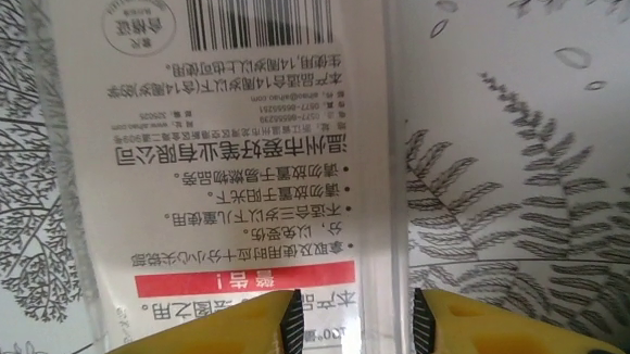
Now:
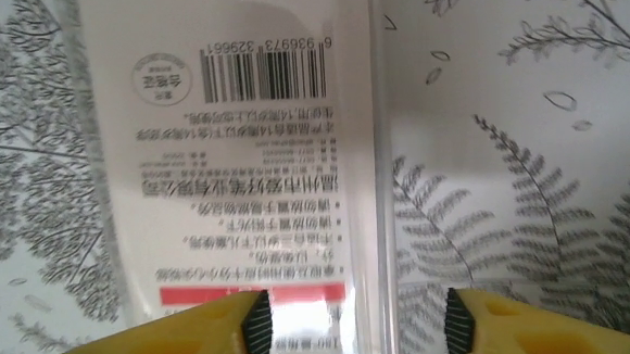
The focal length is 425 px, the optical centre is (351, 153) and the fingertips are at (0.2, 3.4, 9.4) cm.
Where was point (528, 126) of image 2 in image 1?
[540, 86]
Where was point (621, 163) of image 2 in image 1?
out of view
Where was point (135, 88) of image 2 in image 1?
[106, 35]
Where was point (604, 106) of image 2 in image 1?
[618, 65]
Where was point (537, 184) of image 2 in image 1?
[548, 150]
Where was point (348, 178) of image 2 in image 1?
[358, 138]
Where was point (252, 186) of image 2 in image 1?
[246, 150]
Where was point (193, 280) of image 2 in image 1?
[176, 266]
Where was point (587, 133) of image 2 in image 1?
[600, 93]
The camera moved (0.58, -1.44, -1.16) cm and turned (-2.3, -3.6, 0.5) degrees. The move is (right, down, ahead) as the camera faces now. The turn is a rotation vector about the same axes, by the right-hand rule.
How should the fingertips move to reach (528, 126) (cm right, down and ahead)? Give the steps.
Match in image 1: (540, 86)
Lens distortion: small
With the camera's turn undone = (540, 86) rotated by (2.3, 3.6, -0.5) degrees = (574, 64)
Shift in y = 64 - 126 = -62 px
Pixels from centre = 64 - 153 = -89 px
Depth = (focal length * move down - pixels from centre * move ahead) / shift = (425 * (-1.44) - (-89) * (-1.16)) / (-62) = (-612 - 103.24) / (-62) = -715.24 / (-62) = 11.5 cm
Right of the camera = (x - centre x) * depth / focal length = (528 - 351) * 11.5 / 425 = 4.8 cm
Down from the camera = (y - centre y) * depth / focal length = (126 - 153) * 11.5 / 425 = -0.7 cm
From the fingertips = (right, down, depth) - fingertips = (4.8, -0.7, 11.5) - (0.2, 3.4, 9.4) = (4.6, -4.1, 2.1) cm
Between the fingers? no
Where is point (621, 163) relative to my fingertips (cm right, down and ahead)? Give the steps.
Match in image 1: out of view, so can't triangulate
Estimated depth: about 11.4 cm
Right of the camera: about 7.4 cm
Down from the camera: about 0.3 cm
From the fingertips = (right, down, depth) - fingertips = (7.4, 0.3, 11.4) - (0.2, 3.4, 9.4) = (7.2, -3.1, 2.0) cm
Between the fingers? no
